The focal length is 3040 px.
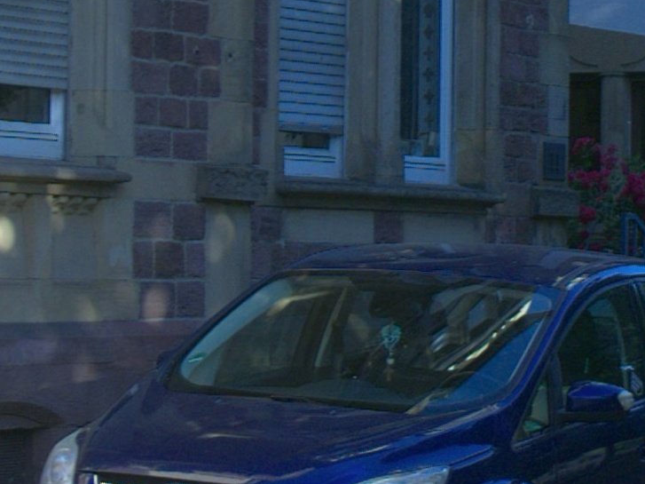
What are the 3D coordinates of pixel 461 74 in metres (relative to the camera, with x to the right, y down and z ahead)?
(0.85, -1.02, 18.71)

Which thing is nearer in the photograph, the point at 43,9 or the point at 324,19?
the point at 43,9

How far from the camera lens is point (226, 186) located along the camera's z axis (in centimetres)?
1548

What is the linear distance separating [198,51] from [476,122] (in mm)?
3847

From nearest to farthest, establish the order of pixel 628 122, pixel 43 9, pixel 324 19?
pixel 43 9
pixel 324 19
pixel 628 122

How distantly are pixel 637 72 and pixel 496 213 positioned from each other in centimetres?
680

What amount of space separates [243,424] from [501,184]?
7.87 meters

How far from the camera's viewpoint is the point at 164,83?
15022 millimetres

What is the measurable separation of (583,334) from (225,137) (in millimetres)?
4378

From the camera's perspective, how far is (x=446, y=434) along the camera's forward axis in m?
10.9

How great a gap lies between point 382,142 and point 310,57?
0.81 meters

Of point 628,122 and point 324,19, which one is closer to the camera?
point 324,19

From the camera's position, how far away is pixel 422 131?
1772cm

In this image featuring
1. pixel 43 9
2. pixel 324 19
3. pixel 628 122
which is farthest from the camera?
pixel 628 122

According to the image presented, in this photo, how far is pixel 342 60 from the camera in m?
17.4

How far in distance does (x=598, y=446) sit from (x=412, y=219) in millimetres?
6376

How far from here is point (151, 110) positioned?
14931mm

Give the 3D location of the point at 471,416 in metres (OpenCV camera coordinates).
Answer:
(0.56, 0.65, 11.41)

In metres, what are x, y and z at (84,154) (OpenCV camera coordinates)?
(-1.16, -0.43, 14.80)

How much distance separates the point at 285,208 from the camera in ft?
52.1

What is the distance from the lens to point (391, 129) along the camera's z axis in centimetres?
1760

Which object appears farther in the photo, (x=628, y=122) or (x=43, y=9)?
(x=628, y=122)

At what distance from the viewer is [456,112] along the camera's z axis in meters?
18.9
